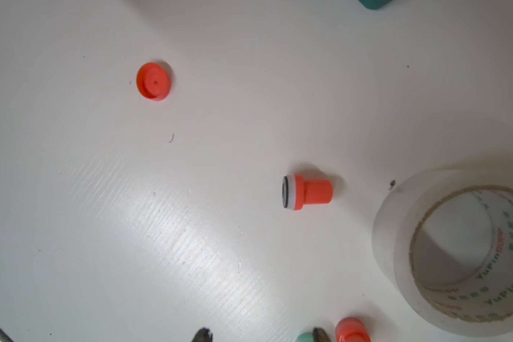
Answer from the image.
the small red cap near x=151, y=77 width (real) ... 0.03 meters.
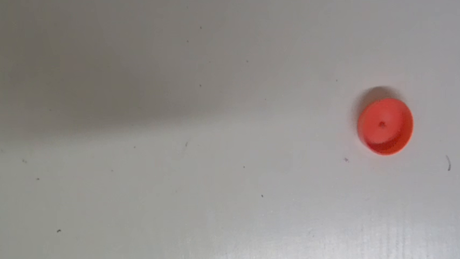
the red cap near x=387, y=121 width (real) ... 0.03 meters.
